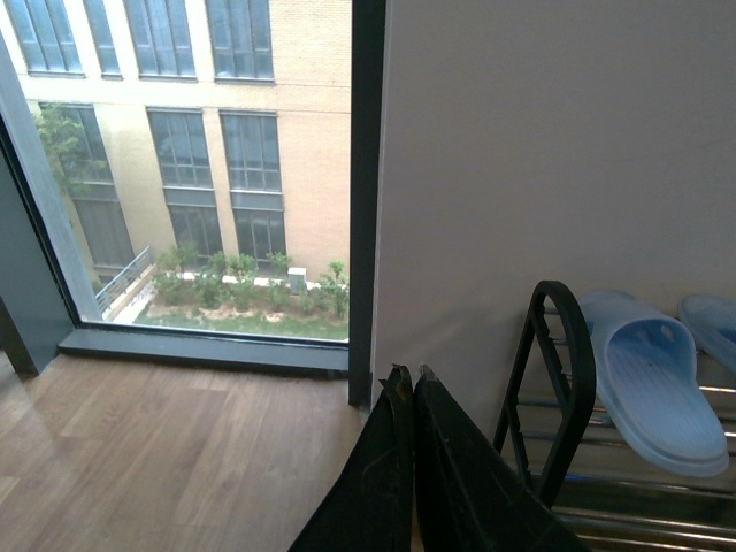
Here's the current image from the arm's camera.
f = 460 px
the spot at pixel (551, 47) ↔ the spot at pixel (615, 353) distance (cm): 29.5
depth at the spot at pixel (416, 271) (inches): 22.0
